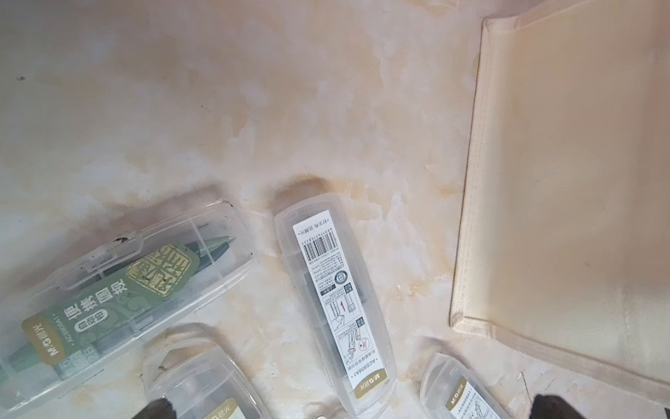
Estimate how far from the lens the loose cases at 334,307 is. About 224 millimetres from the camera.
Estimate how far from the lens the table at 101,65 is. About 192 millimetres from the camera.
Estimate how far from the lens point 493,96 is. About 301 millimetres from the camera.
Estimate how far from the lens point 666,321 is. About 178 millimetres from the camera.
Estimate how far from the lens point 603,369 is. About 204 millimetres from the camera.
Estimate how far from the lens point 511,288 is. About 268 millimetres from the camera.
